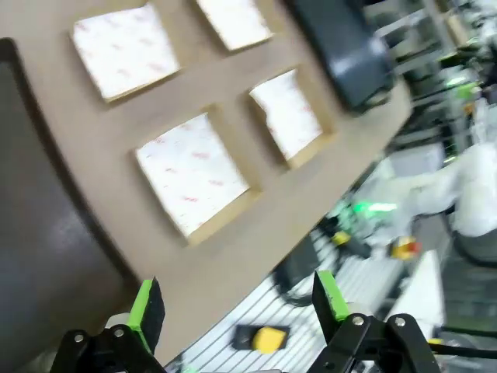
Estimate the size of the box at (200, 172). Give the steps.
True span ≈ 14.9 cm
Endpoints: (175, 128), (228, 221)
Span in pixels = √((228 - 175)² + (221 - 128)²) = 107 px
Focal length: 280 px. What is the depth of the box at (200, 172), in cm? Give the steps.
Distance from the camera = focal length × true span / span in pixels = 280 × 14.9 / 107 = 39.0 cm
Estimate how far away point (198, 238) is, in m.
0.370
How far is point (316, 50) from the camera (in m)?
0.518
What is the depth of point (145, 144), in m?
0.344
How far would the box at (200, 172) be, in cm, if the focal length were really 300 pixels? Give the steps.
Distance from the camera = focal length × true span / span in pixels = 300 × 14.9 / 107 = 41.8 cm
